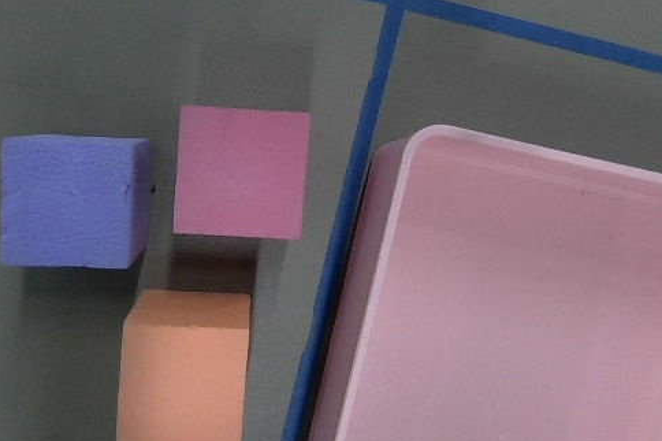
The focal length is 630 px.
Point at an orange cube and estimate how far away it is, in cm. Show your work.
Location: (185, 370)
Opposite edges: (120, 368), (246, 374)
Size in the image = √((246 − 120)² + (374 − 368)²) = 126 px
Physical size ≈ 5.9 cm
Depth = focal length × physical size ÷ size in the image = 630 × 5.9 ÷ 126 = 29.5 cm
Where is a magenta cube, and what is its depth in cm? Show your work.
Location: (241, 171)
Opposite edges: (176, 169), (306, 177)
Size in the image = √((306 − 176)² + (177 − 169)²) = 130 px
Physical size ≈ 6.0 cm
Depth = focal length × physical size ÷ size in the image = 630 × 6.0 ÷ 130 = 29.1 cm
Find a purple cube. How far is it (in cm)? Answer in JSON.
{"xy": [74, 200], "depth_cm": 28.8}
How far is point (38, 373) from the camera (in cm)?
35.2
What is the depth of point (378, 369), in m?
0.36
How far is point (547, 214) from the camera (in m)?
0.36
